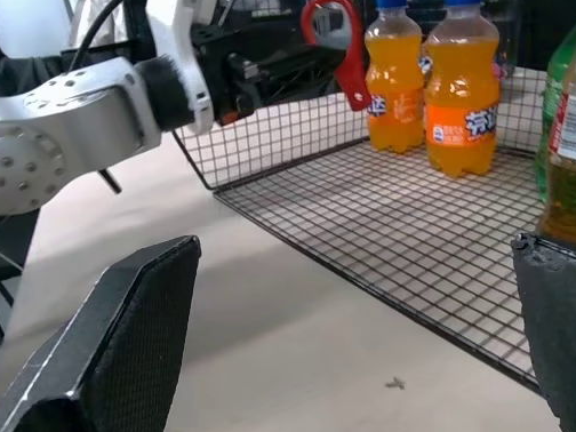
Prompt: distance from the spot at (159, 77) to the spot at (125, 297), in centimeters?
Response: It's about 24.2 cm.

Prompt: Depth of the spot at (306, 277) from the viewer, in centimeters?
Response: Estimated at 29.6 cm.

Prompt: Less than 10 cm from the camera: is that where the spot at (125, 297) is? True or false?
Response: true

